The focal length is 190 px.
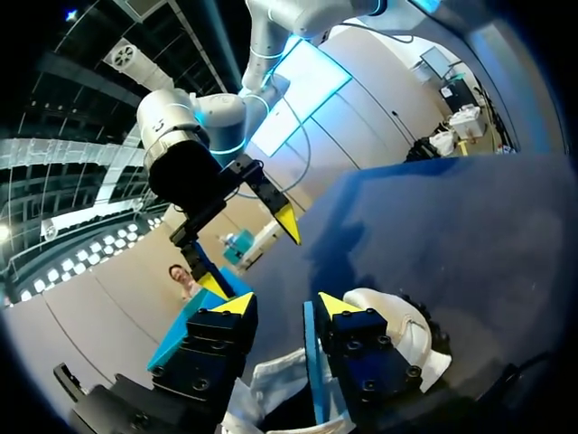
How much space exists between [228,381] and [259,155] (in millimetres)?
2214

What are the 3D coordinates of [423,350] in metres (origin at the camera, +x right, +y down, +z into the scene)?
(0.092, 0.087, 0.082)

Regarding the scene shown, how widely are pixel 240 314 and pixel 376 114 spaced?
2.416 m

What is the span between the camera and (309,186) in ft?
7.066

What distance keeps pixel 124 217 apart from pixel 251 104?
7.694m

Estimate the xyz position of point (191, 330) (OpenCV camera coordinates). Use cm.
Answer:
(-4.5, 5.1, 7.1)

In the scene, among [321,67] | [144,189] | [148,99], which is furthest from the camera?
[144,189]

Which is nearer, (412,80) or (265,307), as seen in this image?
(265,307)

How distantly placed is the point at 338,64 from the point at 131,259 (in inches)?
117.11

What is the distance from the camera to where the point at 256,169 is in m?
0.192

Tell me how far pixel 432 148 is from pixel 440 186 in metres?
1.965

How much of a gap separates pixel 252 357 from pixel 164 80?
606.2cm

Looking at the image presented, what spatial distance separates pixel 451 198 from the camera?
228 millimetres

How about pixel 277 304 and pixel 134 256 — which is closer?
pixel 277 304

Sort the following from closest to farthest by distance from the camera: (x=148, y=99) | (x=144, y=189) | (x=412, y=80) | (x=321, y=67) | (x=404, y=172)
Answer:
(x=148, y=99)
(x=404, y=172)
(x=321, y=67)
(x=412, y=80)
(x=144, y=189)

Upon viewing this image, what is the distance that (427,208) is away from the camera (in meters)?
0.270

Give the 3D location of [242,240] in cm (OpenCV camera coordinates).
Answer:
(-43.4, 18.7, 181.3)

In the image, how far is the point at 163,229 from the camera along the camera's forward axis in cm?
241.3

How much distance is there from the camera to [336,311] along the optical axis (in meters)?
0.086

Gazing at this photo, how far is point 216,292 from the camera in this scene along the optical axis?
0.565 ft

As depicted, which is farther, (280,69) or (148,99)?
(280,69)

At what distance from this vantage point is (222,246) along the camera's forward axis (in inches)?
98.78

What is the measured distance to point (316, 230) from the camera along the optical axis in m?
0.641
